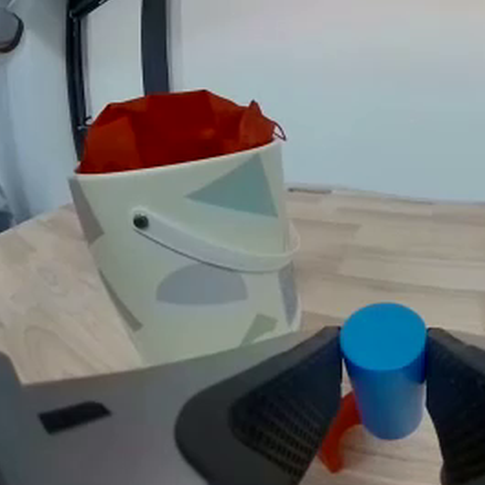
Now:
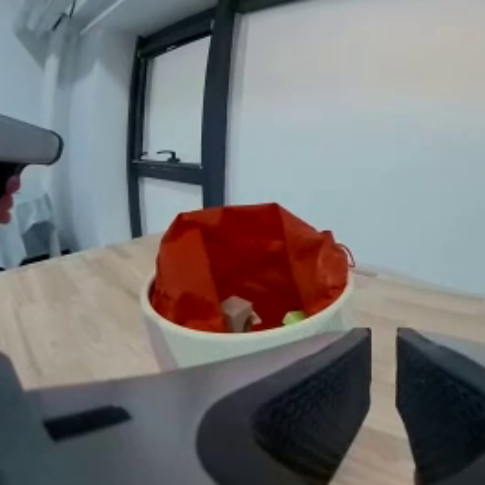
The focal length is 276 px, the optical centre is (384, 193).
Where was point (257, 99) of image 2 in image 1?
[197, 39]
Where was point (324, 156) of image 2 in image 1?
[272, 87]
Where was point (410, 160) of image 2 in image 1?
[360, 82]
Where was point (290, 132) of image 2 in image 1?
[234, 68]
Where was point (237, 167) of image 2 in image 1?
hidden
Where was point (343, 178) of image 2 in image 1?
[293, 108]
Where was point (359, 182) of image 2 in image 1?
[310, 110]
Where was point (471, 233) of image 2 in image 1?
[425, 151]
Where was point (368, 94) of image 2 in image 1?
[312, 18]
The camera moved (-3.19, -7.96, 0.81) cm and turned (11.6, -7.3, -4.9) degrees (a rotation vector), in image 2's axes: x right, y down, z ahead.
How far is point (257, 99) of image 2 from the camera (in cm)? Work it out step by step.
Match in image 1: (197, 39)
Lens distortion: too large to triangulate
Depth by eye ≈ 119.4 cm
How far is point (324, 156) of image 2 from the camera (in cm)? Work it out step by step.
Match in image 1: (272, 87)
Lens distortion: too large to triangulate
Depth by eye ≈ 111.4 cm
